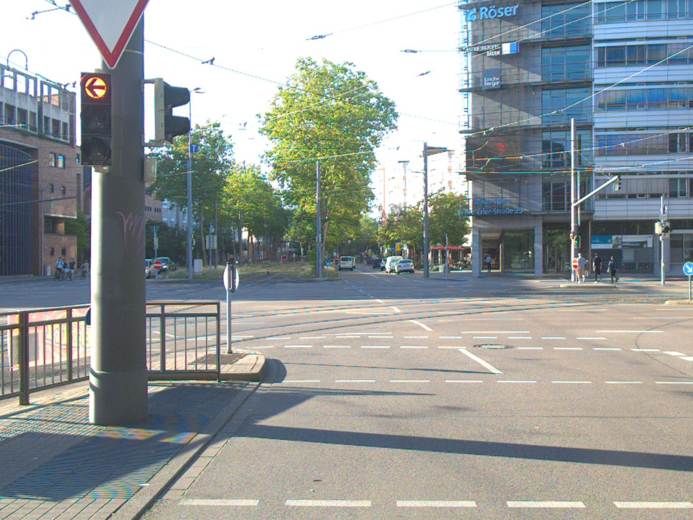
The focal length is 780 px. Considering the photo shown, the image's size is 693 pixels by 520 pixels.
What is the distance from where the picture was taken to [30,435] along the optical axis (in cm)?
709

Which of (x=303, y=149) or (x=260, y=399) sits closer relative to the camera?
(x=260, y=399)

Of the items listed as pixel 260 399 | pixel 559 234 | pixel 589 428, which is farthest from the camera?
pixel 559 234

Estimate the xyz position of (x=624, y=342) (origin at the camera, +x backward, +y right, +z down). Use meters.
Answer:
(-14.62, 5.29, 1.50)

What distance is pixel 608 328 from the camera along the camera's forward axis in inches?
680

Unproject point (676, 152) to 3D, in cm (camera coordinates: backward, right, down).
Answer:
(-5821, 2516, -784)

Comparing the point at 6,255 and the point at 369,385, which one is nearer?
the point at 369,385

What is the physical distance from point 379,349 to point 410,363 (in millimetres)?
1966

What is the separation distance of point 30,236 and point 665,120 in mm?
60945

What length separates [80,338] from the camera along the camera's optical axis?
9.50 meters

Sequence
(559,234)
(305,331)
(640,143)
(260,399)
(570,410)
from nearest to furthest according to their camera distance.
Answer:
1. (570,410)
2. (260,399)
3. (305,331)
4. (640,143)
5. (559,234)

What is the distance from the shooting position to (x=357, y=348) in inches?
543

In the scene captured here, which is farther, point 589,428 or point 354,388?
point 354,388

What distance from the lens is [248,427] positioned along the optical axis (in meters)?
7.47

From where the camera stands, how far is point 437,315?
2152cm

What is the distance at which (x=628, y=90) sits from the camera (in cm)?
5884

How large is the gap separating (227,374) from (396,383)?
219 cm

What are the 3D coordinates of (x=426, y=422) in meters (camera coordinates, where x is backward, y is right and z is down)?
(-7.49, 0.77, 1.49)

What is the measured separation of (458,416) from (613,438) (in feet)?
5.19

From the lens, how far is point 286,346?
46.4 feet

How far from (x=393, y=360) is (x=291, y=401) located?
142 inches

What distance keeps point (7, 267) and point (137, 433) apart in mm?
73625

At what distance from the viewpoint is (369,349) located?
45.1 feet
